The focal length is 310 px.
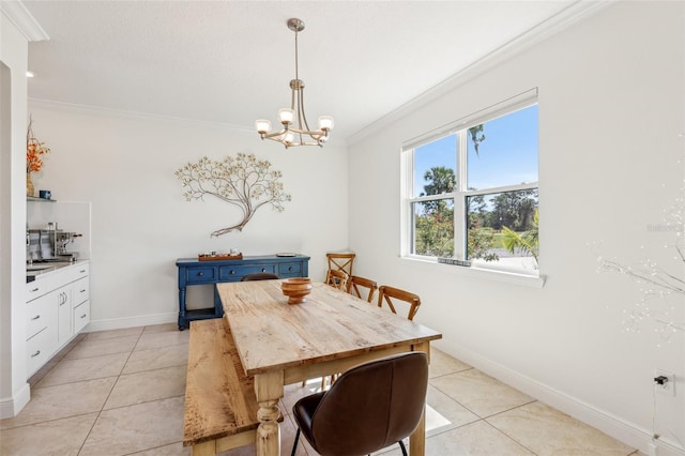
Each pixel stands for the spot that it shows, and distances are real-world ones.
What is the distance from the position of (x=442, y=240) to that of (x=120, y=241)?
3.89 m

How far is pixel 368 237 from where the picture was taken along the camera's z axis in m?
4.58

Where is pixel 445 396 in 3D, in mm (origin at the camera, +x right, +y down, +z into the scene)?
(779, 1272, 2352)

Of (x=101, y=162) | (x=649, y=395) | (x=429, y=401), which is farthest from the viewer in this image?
(x=101, y=162)

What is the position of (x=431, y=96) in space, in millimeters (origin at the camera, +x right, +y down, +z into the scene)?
(932, -1368, 3252)

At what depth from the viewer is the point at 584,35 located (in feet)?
6.64

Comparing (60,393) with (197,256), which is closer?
(60,393)

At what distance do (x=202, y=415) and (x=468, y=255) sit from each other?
254 cm

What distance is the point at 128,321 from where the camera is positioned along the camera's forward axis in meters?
3.92

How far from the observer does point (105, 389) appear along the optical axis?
8.06ft

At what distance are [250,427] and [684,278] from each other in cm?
225

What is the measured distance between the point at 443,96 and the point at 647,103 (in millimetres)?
1694

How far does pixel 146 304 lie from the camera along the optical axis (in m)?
4.01

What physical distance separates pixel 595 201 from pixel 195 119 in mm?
4337

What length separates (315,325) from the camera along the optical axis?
1.66 meters

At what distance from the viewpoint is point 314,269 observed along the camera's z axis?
496 centimetres

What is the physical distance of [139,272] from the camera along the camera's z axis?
3.97m

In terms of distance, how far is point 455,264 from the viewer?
3062mm

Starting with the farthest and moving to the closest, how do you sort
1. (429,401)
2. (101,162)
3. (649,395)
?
(101,162), (429,401), (649,395)

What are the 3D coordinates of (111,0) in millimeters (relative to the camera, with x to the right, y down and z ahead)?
(-1461, -1441, 1975)

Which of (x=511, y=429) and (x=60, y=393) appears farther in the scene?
(x=60, y=393)

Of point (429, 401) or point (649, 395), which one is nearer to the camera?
point (649, 395)

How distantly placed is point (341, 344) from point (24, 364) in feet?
8.03
